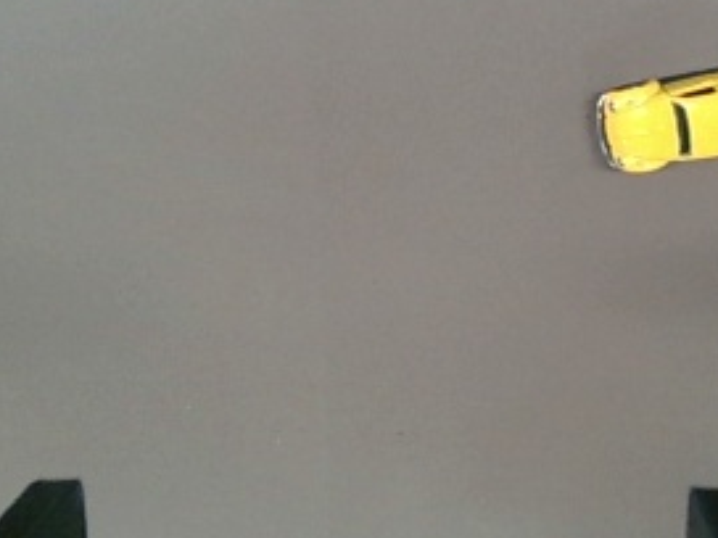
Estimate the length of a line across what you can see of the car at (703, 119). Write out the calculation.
True span: about 4.9 cm
Edges: (694, 71), (711, 159)
Span in the image = sqrt((711 - 694)^2 + (159 - 71)^2) = 90 px
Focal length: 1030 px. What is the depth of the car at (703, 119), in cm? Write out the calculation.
Distance = focal length * true span / span in the image = 1030 * 4.9 / 90 = 56.1 cm
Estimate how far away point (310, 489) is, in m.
0.62
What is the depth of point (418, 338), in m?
0.60
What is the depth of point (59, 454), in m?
0.62
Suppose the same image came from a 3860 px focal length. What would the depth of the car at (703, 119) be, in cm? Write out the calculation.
Distance = focal length * true span / span in the image = 3860 * 4.9 / 90 = 210.2 cm
